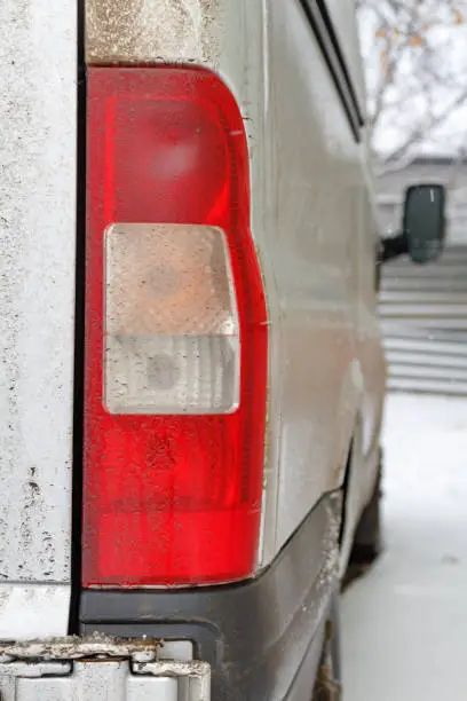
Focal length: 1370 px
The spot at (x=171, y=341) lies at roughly 1.3 meters from the camera.
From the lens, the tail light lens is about 1.3 meters away.
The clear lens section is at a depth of 1.3 meters.
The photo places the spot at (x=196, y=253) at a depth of 1.3 meters.
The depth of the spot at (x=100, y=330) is 1.3 meters.
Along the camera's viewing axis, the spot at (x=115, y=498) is 1.3 meters out.
